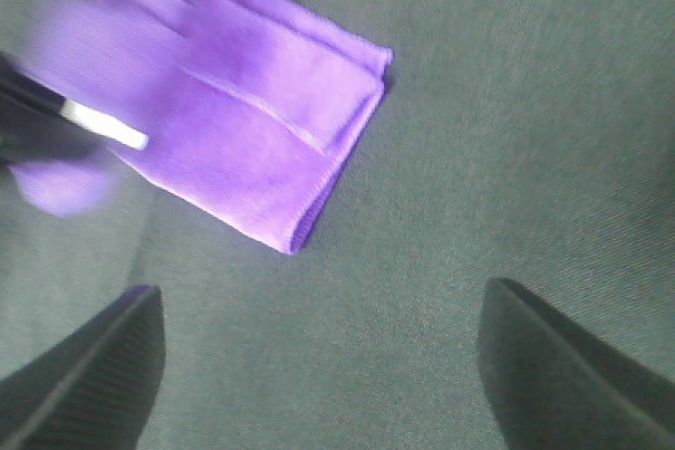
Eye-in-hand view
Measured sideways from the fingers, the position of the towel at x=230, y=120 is 5.4 cm to the left.
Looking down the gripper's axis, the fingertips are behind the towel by 26.6 cm.
